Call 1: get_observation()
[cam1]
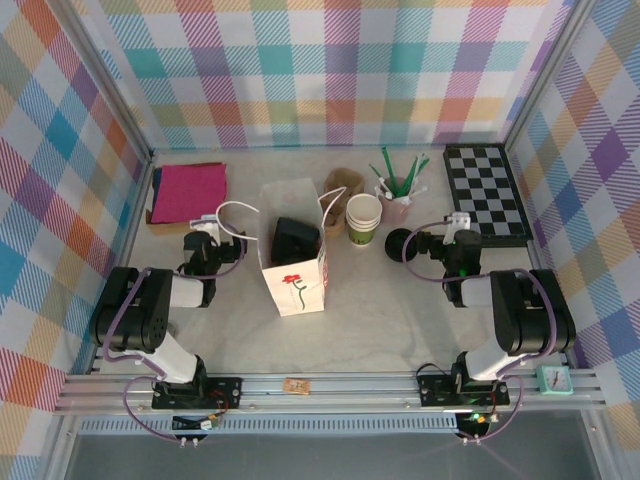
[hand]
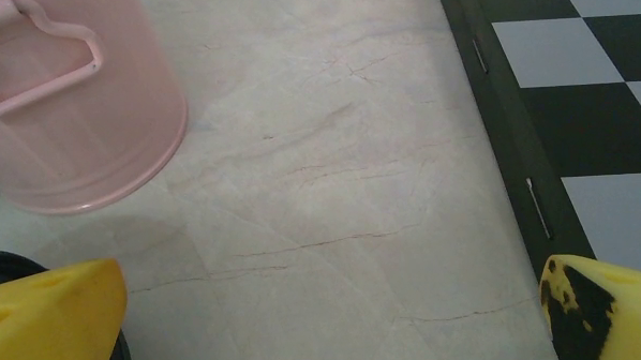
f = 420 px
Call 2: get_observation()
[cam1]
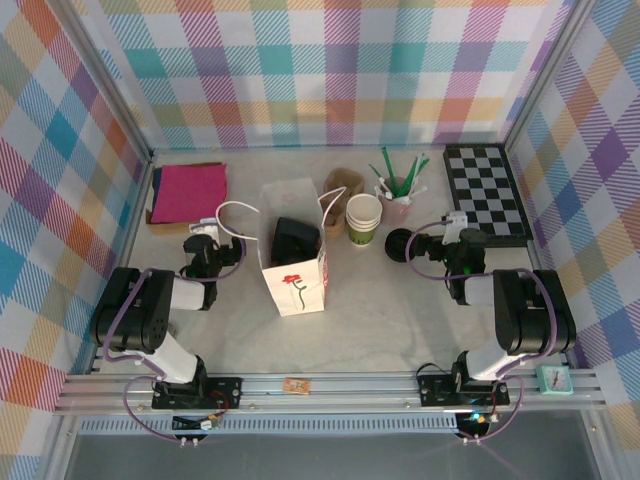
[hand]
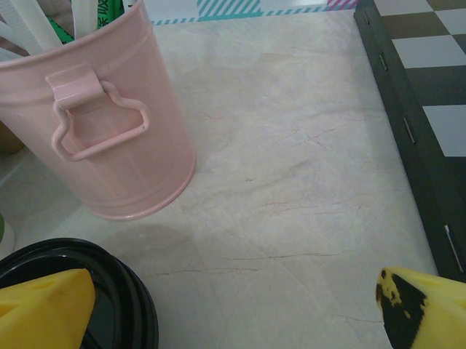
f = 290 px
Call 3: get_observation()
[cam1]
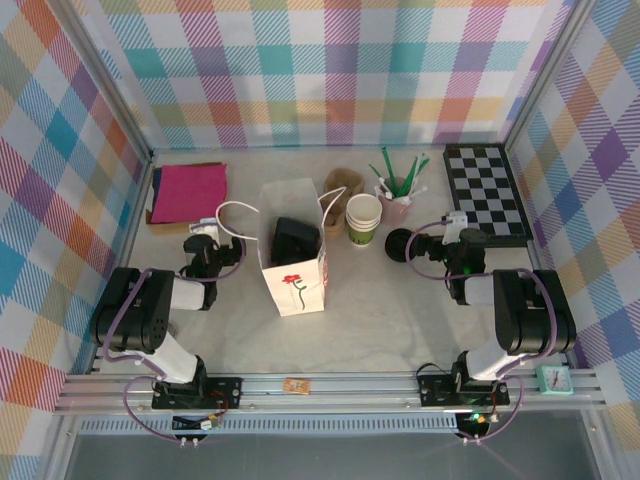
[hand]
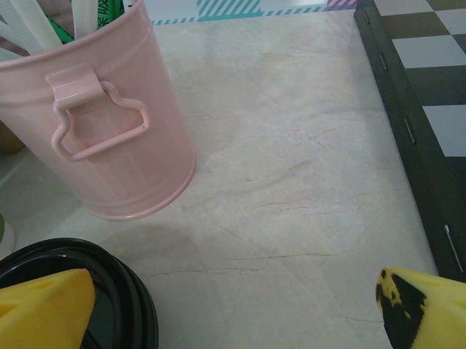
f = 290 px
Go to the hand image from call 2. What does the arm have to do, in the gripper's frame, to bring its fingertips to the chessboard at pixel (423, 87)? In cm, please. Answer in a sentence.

The fingertips need to go 11.9 centimetres to the right, 4.4 centimetres up and 11.5 centimetres forward.

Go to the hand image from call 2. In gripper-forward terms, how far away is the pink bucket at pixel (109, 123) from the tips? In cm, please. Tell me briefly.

Something like 6.5 centimetres.

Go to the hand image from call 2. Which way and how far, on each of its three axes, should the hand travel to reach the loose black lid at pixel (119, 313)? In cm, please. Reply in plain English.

4.5 centimetres to the left, 2.6 centimetres down and 0.8 centimetres forward from the fingertips.

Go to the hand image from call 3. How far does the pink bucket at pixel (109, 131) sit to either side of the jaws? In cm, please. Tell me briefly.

Around 6.0 centimetres to the left.

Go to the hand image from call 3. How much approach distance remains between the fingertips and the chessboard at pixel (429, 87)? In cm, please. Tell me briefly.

11.5 centimetres more.

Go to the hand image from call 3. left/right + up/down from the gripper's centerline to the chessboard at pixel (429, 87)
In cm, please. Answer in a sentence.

The move is 12.2 centimetres to the right and 4.4 centimetres up.

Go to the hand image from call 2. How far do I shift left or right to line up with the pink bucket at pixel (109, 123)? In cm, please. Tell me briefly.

Estimate: 5.9 centimetres to the left.

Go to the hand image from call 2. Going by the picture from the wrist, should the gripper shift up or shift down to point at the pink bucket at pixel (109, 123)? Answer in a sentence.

Go up to aim at the pink bucket at pixel (109, 123).

